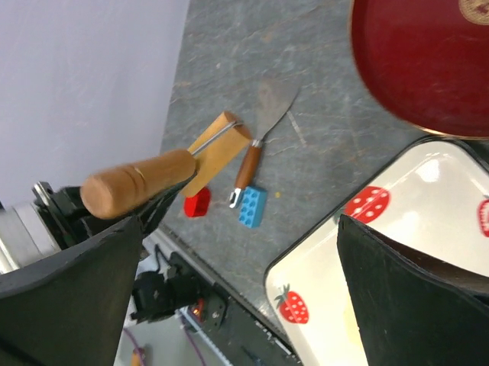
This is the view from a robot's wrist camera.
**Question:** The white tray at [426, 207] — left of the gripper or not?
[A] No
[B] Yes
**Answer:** A

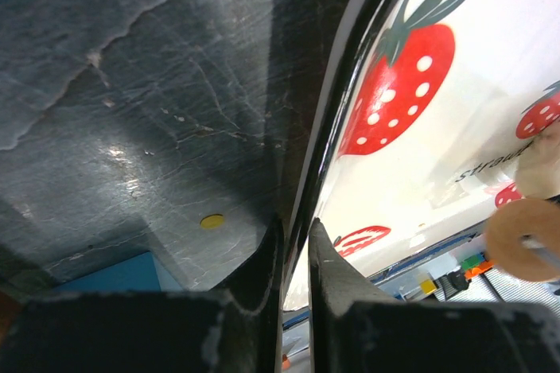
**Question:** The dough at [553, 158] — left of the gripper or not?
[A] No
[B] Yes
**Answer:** A

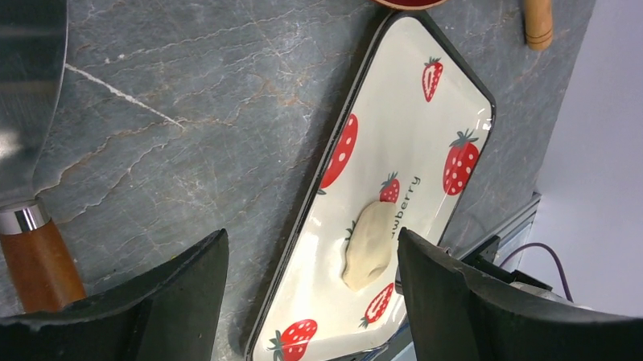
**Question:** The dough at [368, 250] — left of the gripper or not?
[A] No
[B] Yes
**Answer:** A

